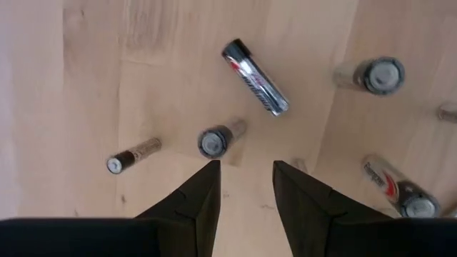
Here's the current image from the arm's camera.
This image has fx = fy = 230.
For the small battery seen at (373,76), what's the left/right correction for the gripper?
Approximately 4.3 centimeters to the right.
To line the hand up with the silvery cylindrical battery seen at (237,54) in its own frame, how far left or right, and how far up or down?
You'd move 0.6 centimeters to the left and 5.1 centimeters up.
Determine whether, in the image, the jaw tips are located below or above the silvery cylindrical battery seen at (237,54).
In the image, the jaw tips are below the silvery cylindrical battery seen at (237,54).
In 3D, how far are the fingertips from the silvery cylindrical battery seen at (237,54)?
6.4 centimeters.
